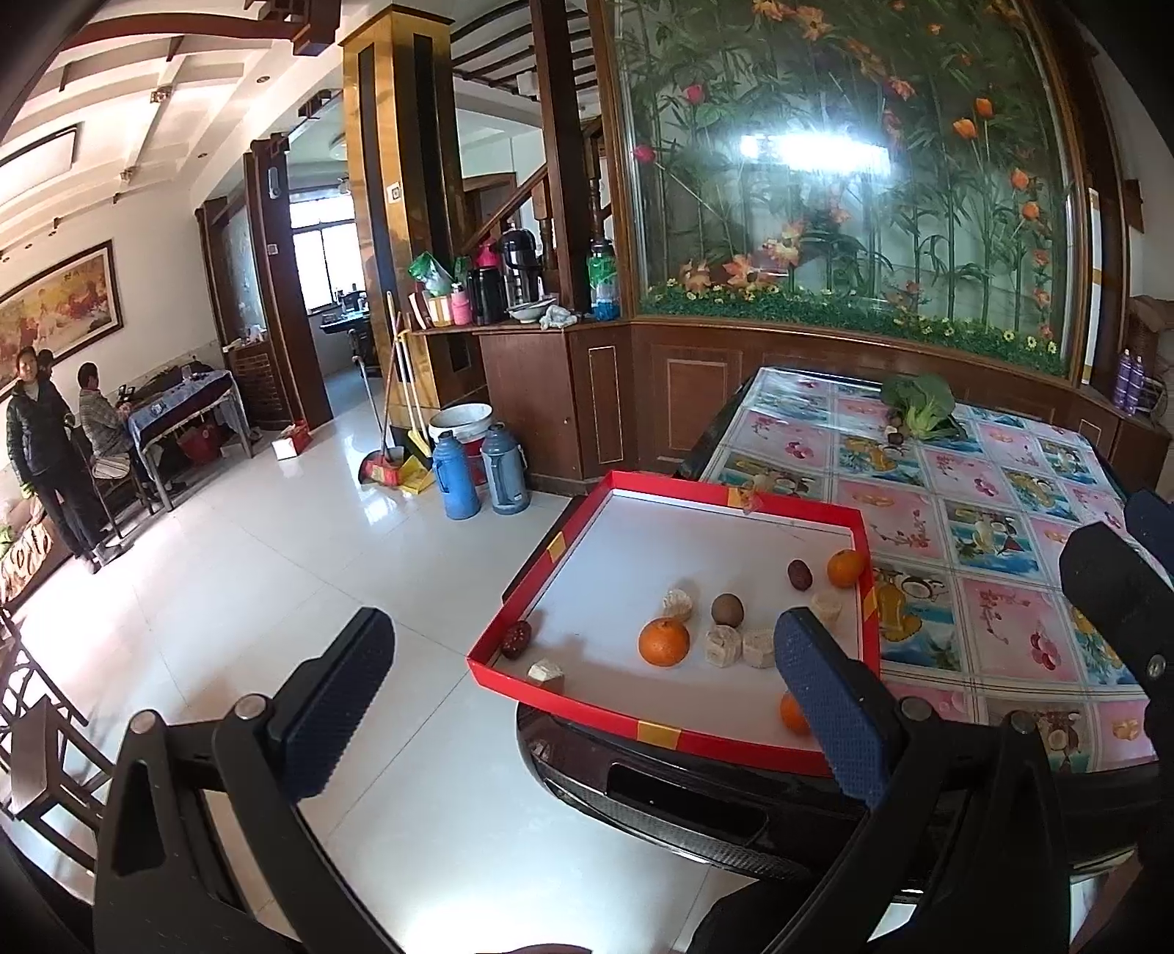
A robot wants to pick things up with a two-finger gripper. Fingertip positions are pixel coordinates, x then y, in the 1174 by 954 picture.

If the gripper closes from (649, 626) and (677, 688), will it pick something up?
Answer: Yes

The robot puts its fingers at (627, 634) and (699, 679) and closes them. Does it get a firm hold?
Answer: Yes

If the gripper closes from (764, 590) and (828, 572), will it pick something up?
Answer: No

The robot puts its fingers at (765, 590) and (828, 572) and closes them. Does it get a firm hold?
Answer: No

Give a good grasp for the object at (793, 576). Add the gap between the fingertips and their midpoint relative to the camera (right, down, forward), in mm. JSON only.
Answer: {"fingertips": [[783, 567], [814, 597]], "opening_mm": 41, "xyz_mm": [169, 76, 321]}

